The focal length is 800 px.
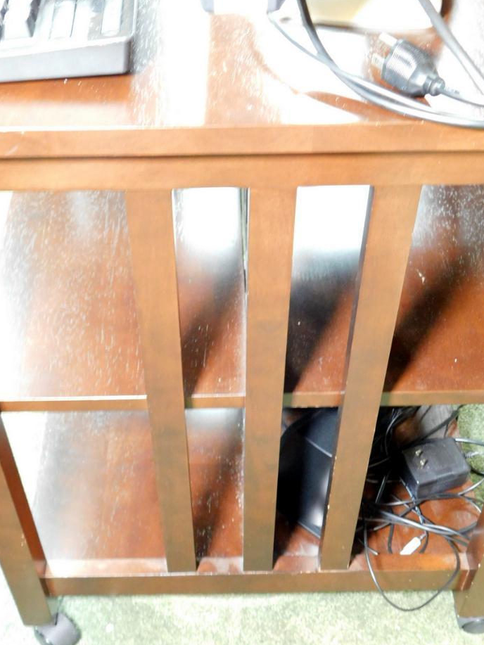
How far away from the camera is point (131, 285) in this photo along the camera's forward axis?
72 cm

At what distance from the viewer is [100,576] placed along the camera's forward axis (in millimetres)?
855

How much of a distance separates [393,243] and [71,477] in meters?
0.57

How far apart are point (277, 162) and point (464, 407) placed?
0.72 meters

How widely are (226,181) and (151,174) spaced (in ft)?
0.15

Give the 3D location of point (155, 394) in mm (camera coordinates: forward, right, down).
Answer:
(634, -69, 58)

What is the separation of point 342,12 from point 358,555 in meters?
0.59

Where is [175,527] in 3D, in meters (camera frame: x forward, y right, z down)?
(0.78, -0.06, 0.20)

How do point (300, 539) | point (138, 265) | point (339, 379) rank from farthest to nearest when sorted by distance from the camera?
point (300, 539) → point (339, 379) → point (138, 265)

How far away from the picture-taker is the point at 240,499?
36.1 inches

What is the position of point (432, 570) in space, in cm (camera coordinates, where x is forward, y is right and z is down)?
(86, 21, 27)

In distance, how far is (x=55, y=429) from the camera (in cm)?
101

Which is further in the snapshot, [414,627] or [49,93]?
[414,627]

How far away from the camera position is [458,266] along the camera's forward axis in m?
0.74

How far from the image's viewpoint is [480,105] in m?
0.45

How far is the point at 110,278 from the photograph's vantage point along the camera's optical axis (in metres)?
0.73

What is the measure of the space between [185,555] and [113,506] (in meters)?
0.13

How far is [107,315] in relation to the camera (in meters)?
0.70

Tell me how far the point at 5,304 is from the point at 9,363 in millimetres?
72

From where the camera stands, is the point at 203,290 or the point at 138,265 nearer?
the point at 138,265

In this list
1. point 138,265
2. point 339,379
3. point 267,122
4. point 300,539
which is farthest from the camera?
point 300,539

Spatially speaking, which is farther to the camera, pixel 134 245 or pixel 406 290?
pixel 406 290

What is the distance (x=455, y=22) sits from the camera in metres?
0.52
